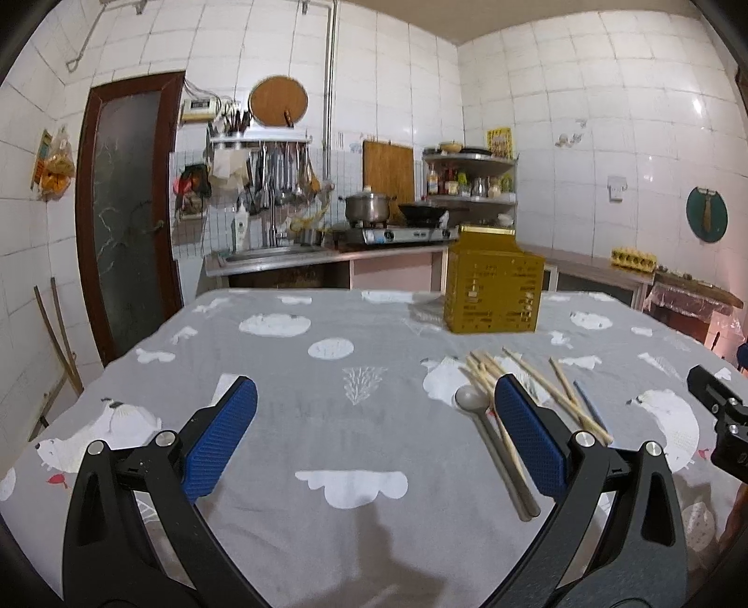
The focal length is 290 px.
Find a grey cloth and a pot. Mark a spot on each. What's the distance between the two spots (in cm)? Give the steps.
Grey cloth: pixel (375, 404), depth ~ 27.2 cm
Pot: pixel (367, 206), depth ~ 147.6 cm
Gap across the image ~ 59.0 cm
Depth gap = 147.6 - 27.2 = 120.4 cm
Total distance = sqrt(gap across the image**2 + depth gap**2) = sqrt(59.0**2 + 120.4**2) = 134.1 cm
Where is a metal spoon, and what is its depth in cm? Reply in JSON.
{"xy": [468, 397], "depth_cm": 26.7}
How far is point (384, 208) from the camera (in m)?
1.522
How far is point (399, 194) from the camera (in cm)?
200.2
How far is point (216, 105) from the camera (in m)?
1.169
